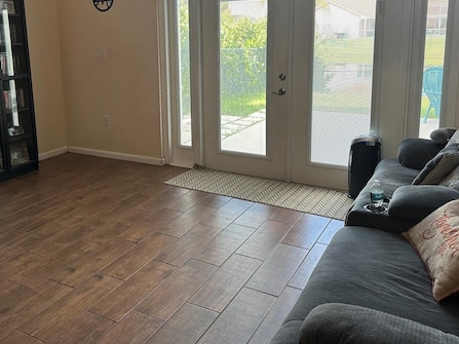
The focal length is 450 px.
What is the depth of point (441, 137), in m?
3.121
